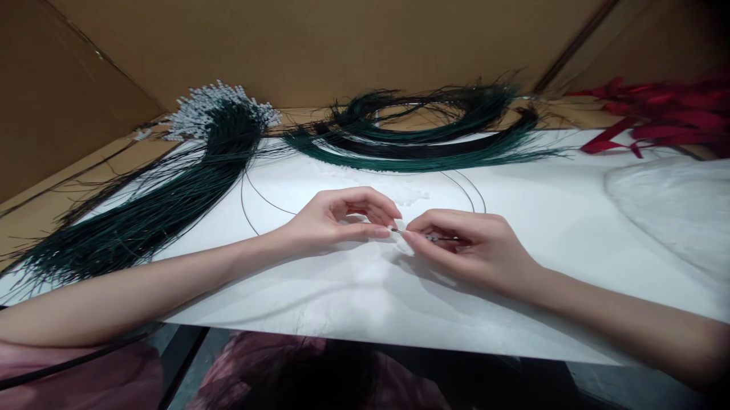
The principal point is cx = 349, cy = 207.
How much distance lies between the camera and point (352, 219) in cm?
23.0

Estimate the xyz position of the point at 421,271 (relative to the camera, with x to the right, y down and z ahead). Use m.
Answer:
(0.073, 0.085, 0.181)

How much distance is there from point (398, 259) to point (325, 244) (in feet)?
0.286

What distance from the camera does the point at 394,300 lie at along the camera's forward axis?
0.545 feet

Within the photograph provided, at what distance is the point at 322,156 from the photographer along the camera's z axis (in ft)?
1.061

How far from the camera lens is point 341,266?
0.628ft

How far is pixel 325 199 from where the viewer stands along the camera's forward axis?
162 millimetres

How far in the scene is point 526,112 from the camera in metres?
0.348

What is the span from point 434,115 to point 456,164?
7.43 inches

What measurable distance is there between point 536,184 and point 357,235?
0.908ft

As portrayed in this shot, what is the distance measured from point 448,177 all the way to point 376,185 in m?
0.106

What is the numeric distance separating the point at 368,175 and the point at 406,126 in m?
0.194

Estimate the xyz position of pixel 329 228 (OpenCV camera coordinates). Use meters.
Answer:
(-0.017, 0.023, 0.157)

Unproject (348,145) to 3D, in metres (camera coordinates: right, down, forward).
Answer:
(0.000, -0.159, 0.337)

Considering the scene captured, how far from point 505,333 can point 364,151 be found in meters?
0.341

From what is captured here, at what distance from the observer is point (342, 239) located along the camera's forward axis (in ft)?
0.523

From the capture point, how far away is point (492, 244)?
5.02 inches

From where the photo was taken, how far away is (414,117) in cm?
38.1
